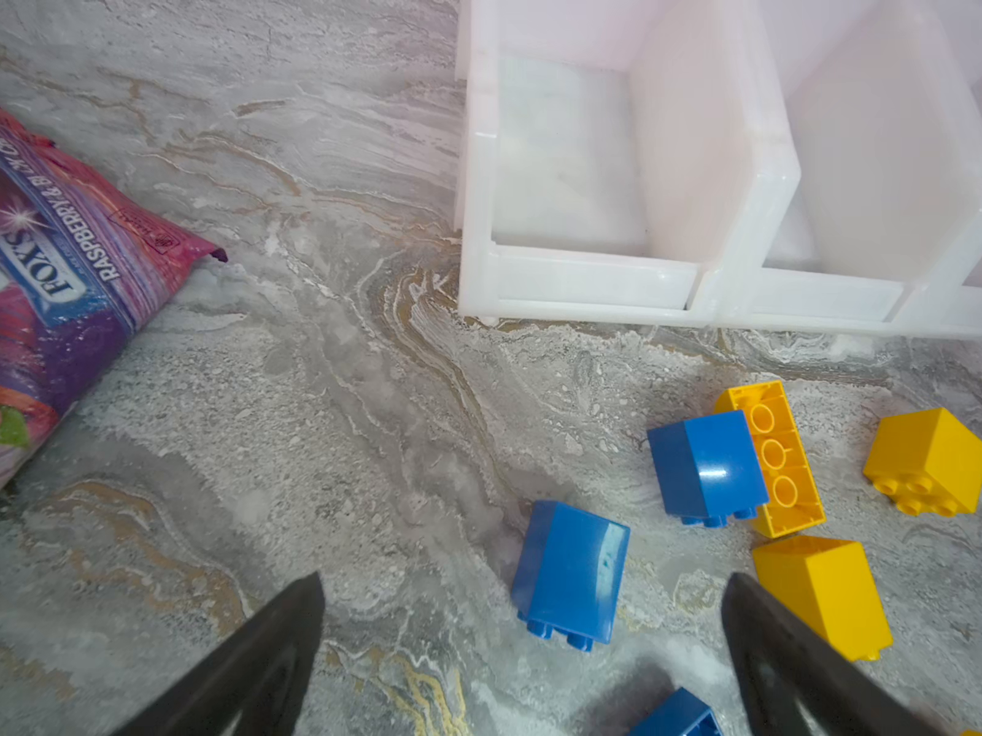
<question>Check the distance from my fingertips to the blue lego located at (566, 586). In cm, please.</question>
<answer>About 6.3 cm.</answer>
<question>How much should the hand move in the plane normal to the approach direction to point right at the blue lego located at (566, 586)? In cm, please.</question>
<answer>The alignment correction needed for the blue lego located at (566, 586) in gripper coordinates is 1.6 cm right and 4.8 cm down.</answer>
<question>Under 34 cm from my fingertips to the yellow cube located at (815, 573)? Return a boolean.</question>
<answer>true</answer>
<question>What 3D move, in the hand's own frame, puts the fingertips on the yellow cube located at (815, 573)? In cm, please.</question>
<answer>Go 12.3 cm right, 6.5 cm down and 5.5 cm forward.</answer>
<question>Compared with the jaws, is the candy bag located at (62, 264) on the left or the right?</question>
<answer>Left, judging by the image.</answer>
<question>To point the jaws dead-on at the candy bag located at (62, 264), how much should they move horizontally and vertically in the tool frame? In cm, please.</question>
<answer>To line the gripper up with the candy bag located at (62, 264) in its own frame, it should move 15.7 cm left and 5.2 cm up.</answer>
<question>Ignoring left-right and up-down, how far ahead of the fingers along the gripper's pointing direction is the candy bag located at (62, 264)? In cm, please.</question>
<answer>It's 7.8 cm.</answer>
